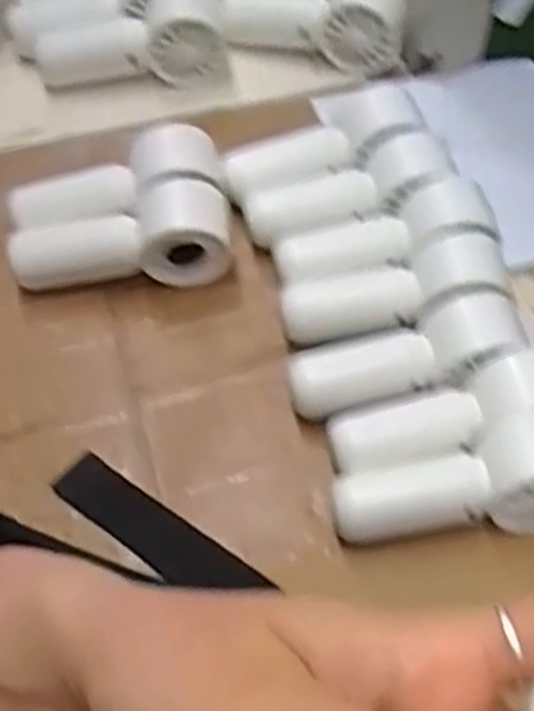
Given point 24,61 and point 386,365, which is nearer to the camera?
point 386,365

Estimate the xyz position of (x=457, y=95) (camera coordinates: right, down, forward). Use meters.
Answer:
(0.117, -0.158, 0.555)

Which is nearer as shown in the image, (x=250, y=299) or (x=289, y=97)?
(x=250, y=299)

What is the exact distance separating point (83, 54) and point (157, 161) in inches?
4.59

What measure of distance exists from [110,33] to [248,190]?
150mm

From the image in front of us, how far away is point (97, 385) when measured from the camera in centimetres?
43.5

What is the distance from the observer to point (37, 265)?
1.512 feet

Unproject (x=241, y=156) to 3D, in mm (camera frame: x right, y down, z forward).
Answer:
(-13, -104, 481)

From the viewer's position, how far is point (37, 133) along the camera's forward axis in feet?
1.742

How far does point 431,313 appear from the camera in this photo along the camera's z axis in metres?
0.413

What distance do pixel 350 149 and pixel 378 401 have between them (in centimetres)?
15.1

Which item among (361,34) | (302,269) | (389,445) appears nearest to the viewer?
(389,445)

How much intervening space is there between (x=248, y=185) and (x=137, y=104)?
0.119m

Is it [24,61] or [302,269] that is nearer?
[302,269]

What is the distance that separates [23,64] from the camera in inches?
22.05

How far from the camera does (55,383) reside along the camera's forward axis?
43.5 centimetres

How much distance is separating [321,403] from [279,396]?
0.036 meters

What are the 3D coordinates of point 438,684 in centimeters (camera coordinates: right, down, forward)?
(3.3, 6.2, 16.1)

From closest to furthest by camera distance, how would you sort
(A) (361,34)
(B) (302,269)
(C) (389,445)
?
(C) (389,445), (B) (302,269), (A) (361,34)

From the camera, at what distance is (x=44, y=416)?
0.427 metres

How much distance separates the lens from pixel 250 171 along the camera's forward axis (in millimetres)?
478

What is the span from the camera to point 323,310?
43.0 cm

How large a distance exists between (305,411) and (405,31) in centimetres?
25.9
